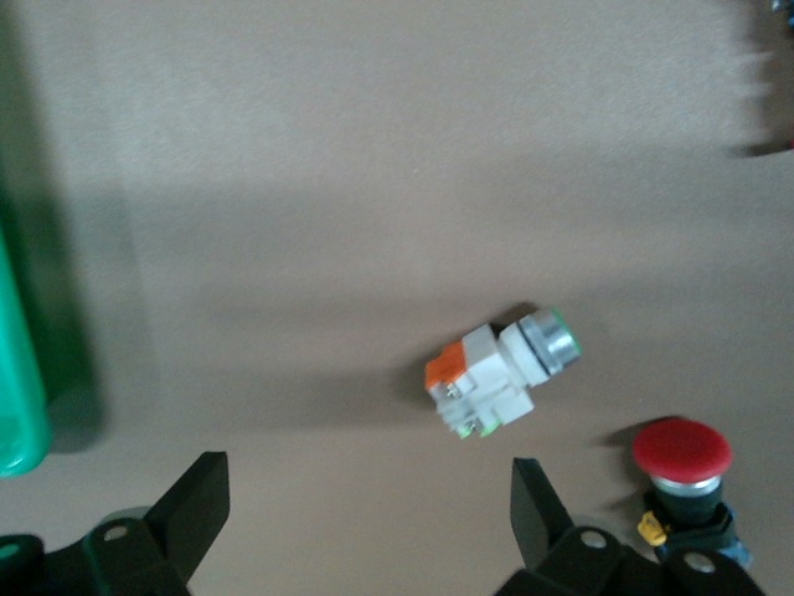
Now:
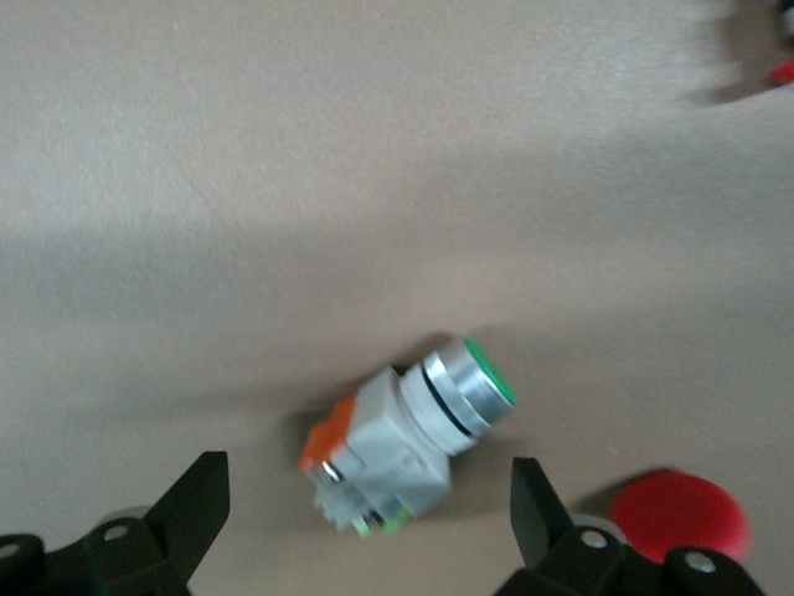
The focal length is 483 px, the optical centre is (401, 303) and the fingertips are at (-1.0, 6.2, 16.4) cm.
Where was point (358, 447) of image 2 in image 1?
[475, 375]
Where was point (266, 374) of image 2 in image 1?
[394, 321]
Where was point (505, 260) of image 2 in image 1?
[574, 241]
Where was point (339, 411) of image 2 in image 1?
[447, 352]
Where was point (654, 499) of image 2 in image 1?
[666, 435]
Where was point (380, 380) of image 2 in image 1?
[481, 332]
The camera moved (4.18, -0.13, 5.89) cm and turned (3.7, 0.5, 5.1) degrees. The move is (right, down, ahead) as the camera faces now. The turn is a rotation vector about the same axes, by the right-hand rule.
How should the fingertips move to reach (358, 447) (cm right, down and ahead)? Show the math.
Match in image 1: (475, 375)
Lens distortion: small
With the camera's turn undone = (475, 375) rotated by (-3.7, -0.5, -5.1) degrees = (479, 400)
Disparity in x = 479 - 358 = 121 px
Pixels from centre = 479 - 401 = 78 px
Depth = (focal length * move right - pixels from centre * move ahead) / disparity = (483 * 4.18 - 78 * 5.89) / 121 = (2018.94 - 459.42) / 121 = 1559.52 / 121 = 12.9 cm
Right of the camera = (x - centre x) * depth / focal length = (358 - 401) * 12.9 / 483 = -1.1 cm
Down from the camera = (y - centre y) * depth / focal length = (447 - 303) * 12.9 / 483 = 3.8 cm
Offset = (right, down, depth) - fingertips = (-1.1, 3.8, 12.9) - (-1.0, 6.2, 16.4) = (-0.1, -2.4, -3.5) cm
Between the fingers? no
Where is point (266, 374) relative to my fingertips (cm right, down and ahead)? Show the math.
Match in image 1: (394, 321)
Lens distortion: small
With the camera's turn undone = (394, 321) rotated by (-3.7, -0.5, -5.1) degrees = (393, 353)
Disparity in x = 393 - 266 = 127 px
Pixels from centre = 393 - 401 = -8 px
Depth = (focal length * move right - pixels from centre * move ahead) / disparity = (483 * 4.18 - (-8) * 5.89) / 127 = (2018.94 - (-47.12)) / 127 = 2066.06 / 127 = 16.3 cm
Right of the camera = (x - centre x) * depth / focal length = (266 - 401) * 16.3 / 483 = -4.6 cm
Down from the camera = (y - centre y) * depth / focal length = (374 - 303) * 16.3 / 483 = 2.4 cm
Offset = (right, down, depth) - fingertips = (-4.6, 2.4, 16.3) - (-1.0, 6.2, 16.4) = (-3.6, -3.8, -0.1) cm
Between the fingers? no
